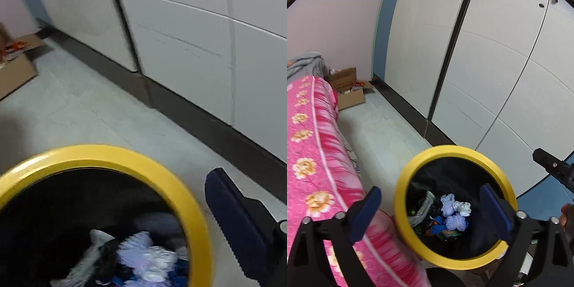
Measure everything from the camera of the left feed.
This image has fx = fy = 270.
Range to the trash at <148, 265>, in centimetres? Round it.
The camera is 35 cm from the trash at <148, 265>.
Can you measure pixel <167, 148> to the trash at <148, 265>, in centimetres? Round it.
Roughly 61 cm.
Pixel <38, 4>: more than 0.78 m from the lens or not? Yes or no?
Yes.
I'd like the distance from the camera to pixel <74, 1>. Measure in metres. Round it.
The camera is 0.89 m from pixel <74, 1>.
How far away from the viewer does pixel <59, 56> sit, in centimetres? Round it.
Approximately 147 cm.
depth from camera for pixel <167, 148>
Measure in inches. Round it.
That's 37 in.
